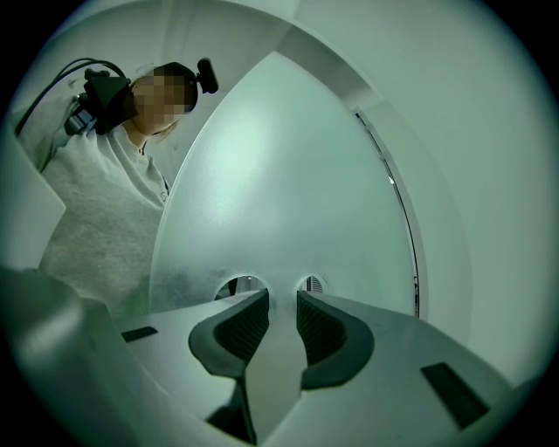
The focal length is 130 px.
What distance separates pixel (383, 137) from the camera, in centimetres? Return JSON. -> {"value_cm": 57.0}
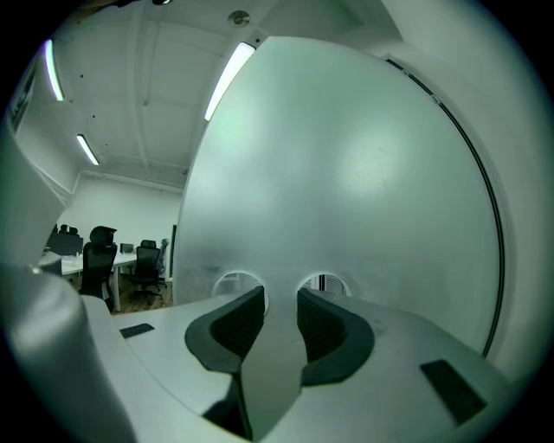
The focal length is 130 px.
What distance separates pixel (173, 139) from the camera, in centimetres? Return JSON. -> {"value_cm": 239.7}
